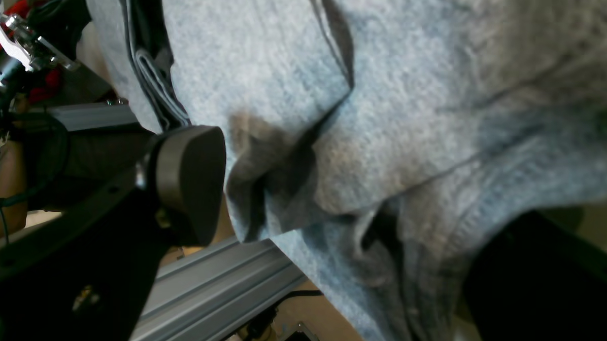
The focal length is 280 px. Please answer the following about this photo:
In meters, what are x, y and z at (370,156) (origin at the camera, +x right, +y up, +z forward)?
(0.026, 0.005, 0.106)

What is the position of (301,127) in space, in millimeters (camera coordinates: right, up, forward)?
(-1, 18, 118)

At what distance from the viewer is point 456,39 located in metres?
0.07

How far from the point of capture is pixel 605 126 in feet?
0.19

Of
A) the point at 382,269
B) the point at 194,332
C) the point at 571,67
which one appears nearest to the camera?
the point at 571,67

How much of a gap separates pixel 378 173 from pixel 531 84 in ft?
0.17

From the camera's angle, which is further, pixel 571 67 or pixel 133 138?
pixel 133 138

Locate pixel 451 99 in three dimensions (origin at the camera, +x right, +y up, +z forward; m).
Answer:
(0.043, 0.021, 0.079)

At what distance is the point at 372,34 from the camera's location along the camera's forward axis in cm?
9.0

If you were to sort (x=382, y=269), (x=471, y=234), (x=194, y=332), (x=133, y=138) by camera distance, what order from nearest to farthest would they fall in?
1. (x=471, y=234)
2. (x=382, y=269)
3. (x=194, y=332)
4. (x=133, y=138)

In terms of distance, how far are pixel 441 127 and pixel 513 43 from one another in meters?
0.03

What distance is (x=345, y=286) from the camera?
133 mm

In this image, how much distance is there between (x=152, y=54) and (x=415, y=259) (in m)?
0.23

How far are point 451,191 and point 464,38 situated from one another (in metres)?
0.04

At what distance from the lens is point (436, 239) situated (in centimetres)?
9.2

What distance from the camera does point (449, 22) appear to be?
0.07 meters

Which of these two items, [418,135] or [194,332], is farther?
[194,332]

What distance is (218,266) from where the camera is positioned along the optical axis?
25.4cm

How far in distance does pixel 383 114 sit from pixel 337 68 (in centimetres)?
2.3

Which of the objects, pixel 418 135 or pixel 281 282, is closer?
pixel 418 135

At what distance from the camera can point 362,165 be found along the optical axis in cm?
10.9

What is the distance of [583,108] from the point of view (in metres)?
0.06

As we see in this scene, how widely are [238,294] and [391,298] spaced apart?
177 mm
